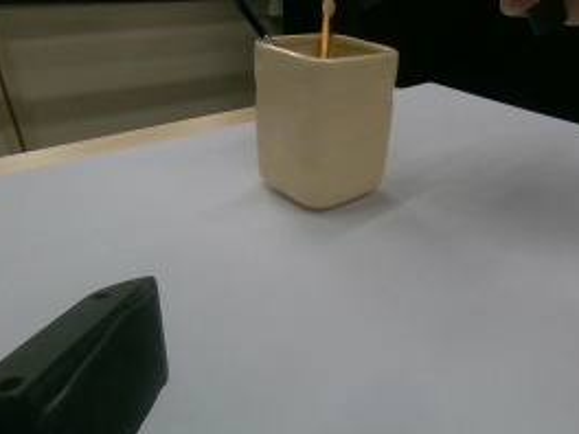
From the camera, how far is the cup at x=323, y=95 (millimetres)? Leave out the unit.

304

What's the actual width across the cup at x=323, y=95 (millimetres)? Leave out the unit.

97

